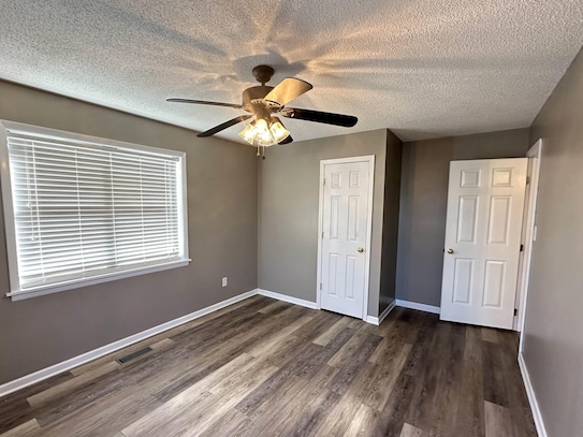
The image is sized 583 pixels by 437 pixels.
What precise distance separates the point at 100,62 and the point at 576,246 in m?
2.98

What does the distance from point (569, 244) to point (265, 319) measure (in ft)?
9.38

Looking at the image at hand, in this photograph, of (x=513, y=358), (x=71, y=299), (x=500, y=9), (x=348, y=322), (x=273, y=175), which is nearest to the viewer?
(x=500, y=9)

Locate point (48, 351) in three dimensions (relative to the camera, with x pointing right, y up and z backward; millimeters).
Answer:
(-2055, -1128, -2157)

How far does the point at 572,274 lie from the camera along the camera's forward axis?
5.23 feet

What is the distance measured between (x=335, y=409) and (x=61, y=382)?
2.21m

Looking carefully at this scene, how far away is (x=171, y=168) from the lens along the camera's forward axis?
3166 millimetres

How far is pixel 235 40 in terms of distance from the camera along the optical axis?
1.54m

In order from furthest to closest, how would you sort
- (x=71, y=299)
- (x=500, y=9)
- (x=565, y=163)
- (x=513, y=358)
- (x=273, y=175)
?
(x=273, y=175), (x=513, y=358), (x=71, y=299), (x=565, y=163), (x=500, y=9)

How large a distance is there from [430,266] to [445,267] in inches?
11.2

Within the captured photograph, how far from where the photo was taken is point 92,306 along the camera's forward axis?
244cm

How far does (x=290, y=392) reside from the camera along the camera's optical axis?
2146 mm

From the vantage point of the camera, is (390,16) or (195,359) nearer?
(390,16)

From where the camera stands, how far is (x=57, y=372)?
2.19 m

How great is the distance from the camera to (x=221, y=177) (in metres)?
3.73

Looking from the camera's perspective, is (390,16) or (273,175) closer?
(390,16)

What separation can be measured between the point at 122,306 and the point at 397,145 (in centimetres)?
378

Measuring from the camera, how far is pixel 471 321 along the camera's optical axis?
3.51 meters

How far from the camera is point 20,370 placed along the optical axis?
2008 millimetres

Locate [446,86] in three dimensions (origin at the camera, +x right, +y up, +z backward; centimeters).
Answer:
(113, 97, -219)

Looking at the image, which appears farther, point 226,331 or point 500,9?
point 226,331

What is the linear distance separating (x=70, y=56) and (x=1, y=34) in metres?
0.30

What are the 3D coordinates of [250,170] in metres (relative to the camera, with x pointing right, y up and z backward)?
(-0.64, 0.72, -4.22)
